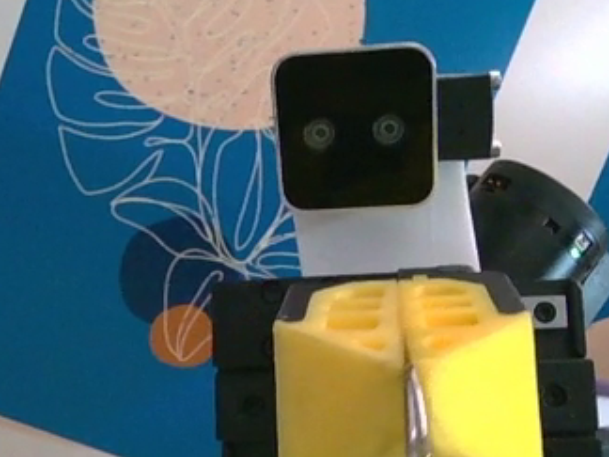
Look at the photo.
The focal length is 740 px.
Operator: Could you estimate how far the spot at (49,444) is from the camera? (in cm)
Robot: around 68.3 cm
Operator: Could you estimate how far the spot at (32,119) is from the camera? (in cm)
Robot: around 65.9 cm
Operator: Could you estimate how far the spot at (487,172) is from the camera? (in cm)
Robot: around 28.7 cm
